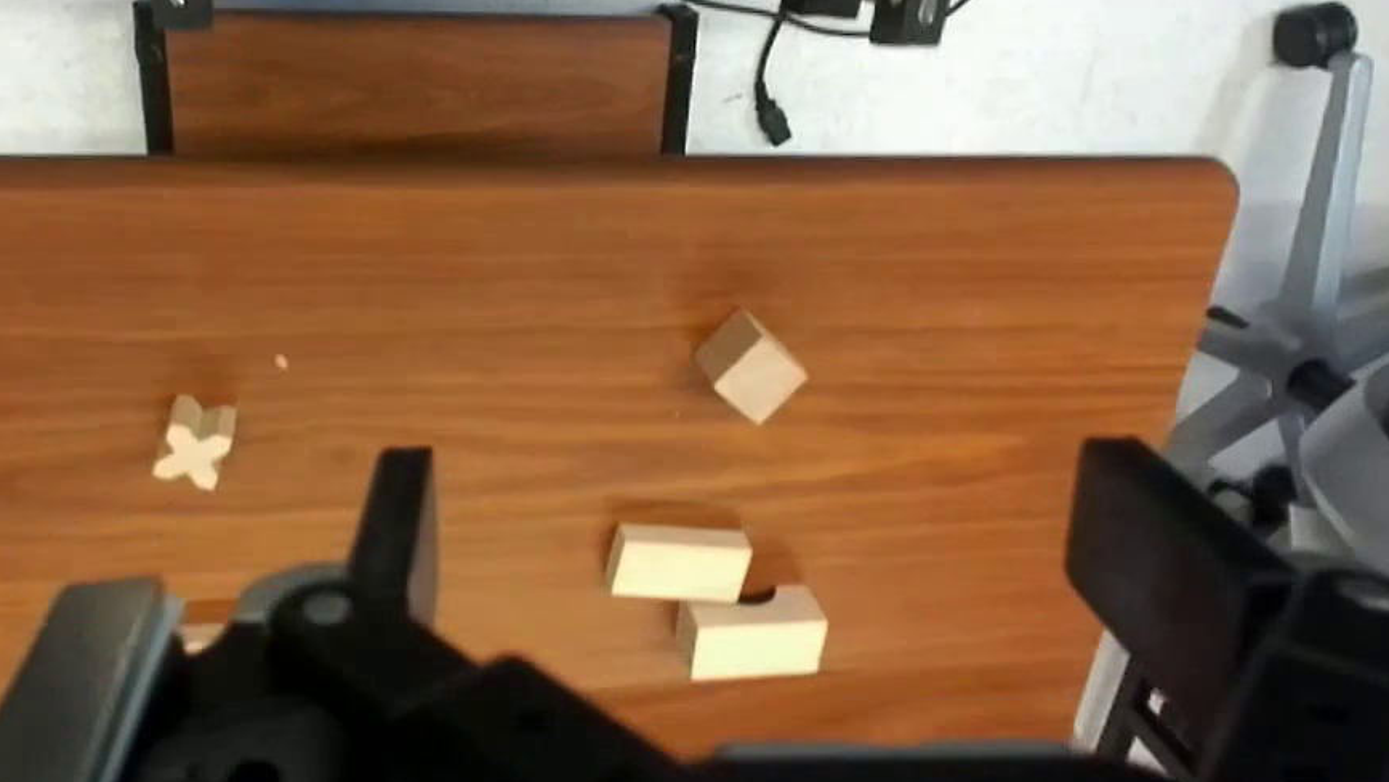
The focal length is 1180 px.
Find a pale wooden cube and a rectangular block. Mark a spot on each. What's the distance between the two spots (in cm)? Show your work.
Pale wooden cube: pixel (748, 367), depth ≈ 47.2 cm
Rectangular block: pixel (678, 564), depth ≈ 52.6 cm
Difference across the image ≈ 9.2 cm
Depth difference = 52.6 - 47.2 = 5.4 cm
Distance = sqrt(difference across the image^2 + depth difference^2) = sqrt(9.2^2 + 5.4^2) = 10.7 cm
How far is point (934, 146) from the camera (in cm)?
127.3
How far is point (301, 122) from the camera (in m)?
1.078
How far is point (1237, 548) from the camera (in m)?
0.129
